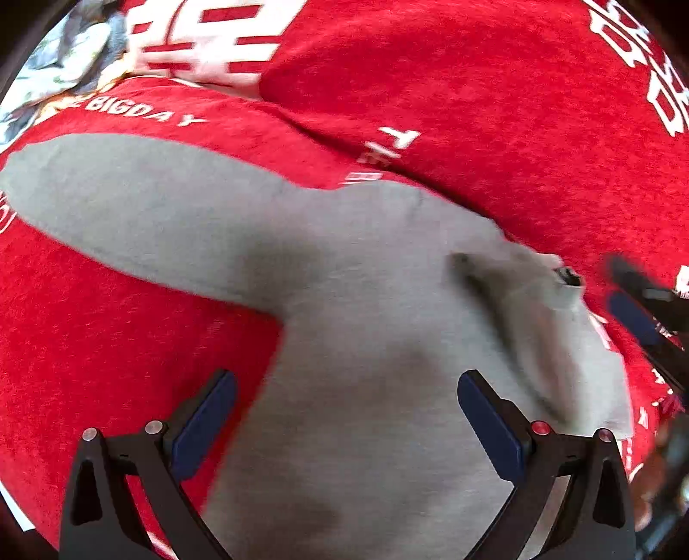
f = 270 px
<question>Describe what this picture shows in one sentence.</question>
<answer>A grey garment lies on red fabric printed with white lettering, with dark gripper fingers in the foreground and part of another dark gripper at the right edge.</answer>
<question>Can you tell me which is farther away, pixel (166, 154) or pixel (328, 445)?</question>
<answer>pixel (166, 154)</answer>
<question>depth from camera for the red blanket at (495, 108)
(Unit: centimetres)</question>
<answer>16.7</answer>
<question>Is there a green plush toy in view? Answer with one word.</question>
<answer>No</answer>
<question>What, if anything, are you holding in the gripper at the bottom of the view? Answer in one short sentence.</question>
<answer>I'm not holding anything; the fingers are open above the grey cloth.</answer>
